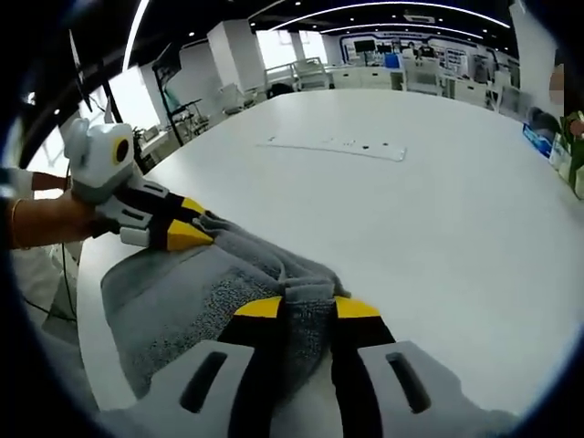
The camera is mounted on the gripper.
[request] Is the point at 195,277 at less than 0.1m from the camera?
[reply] No.
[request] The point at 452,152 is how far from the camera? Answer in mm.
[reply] 227mm.
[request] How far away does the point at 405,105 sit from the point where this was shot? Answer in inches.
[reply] 16.9in.
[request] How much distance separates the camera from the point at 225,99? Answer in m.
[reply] 2.822m.
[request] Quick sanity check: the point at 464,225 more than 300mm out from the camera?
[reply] No.
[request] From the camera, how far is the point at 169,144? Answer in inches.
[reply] 71.5in.
